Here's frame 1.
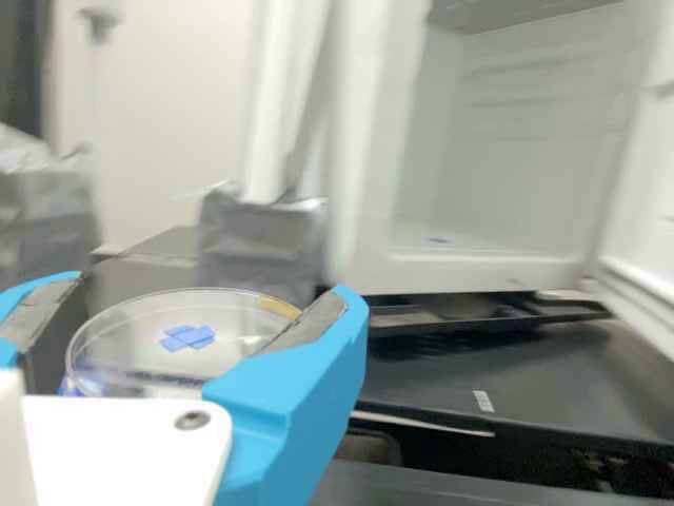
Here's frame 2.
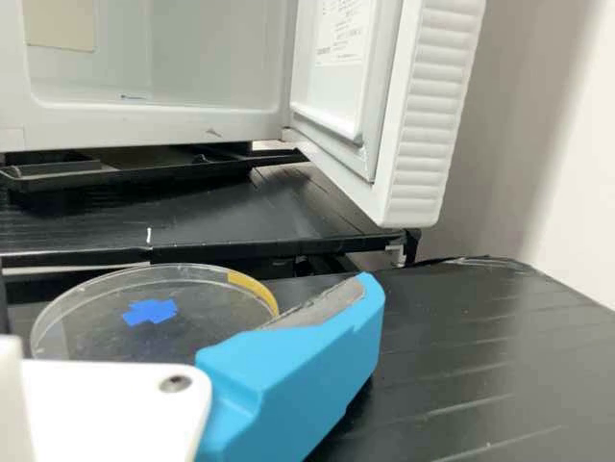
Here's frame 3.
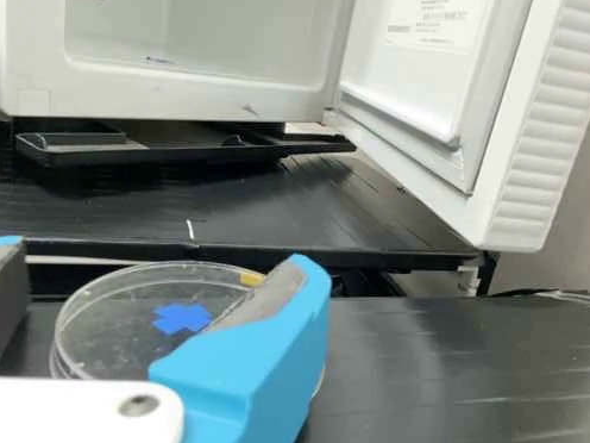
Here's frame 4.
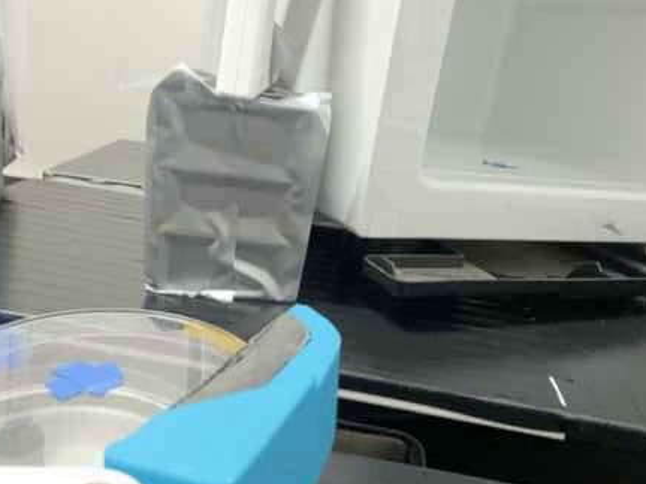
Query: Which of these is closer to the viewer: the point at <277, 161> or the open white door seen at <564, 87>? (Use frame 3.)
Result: open white door seen at <564, 87>
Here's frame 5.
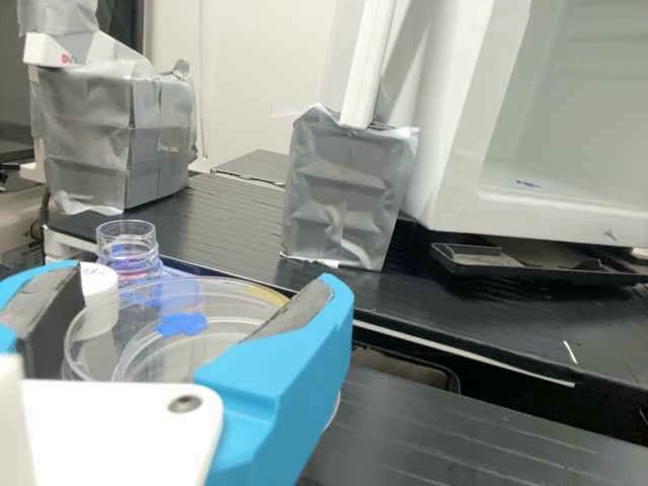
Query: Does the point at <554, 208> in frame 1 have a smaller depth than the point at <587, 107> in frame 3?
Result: no
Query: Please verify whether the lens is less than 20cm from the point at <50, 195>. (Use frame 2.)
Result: no
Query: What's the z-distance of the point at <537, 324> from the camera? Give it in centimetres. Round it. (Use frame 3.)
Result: 25
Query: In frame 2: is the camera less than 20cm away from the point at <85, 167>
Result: no
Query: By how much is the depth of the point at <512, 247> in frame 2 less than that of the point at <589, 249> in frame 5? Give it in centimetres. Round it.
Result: 14
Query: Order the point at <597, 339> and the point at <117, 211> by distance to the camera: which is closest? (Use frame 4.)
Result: point at <597, 339>
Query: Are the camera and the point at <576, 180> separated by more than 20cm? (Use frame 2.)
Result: yes
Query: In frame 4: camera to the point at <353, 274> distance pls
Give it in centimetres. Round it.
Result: 44
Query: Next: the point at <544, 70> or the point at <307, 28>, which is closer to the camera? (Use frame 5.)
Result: point at <544, 70>
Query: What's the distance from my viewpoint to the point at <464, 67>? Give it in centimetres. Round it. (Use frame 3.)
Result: 28
